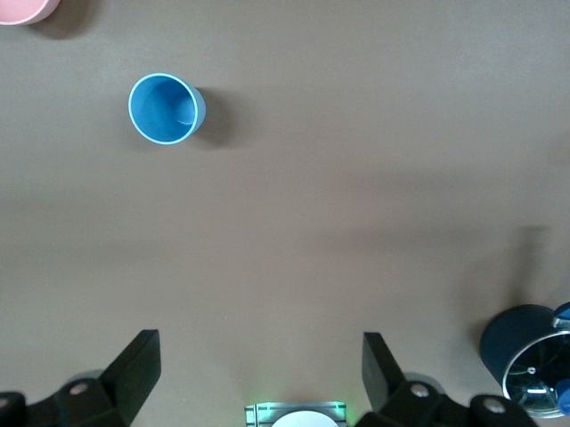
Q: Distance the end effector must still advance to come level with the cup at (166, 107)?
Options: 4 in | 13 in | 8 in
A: 13 in
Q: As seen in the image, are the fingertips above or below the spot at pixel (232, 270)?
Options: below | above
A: below
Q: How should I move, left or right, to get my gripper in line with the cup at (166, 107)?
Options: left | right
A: left
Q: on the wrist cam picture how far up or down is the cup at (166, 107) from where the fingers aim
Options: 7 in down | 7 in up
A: 7 in up
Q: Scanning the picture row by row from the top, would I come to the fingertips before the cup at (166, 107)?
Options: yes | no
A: no
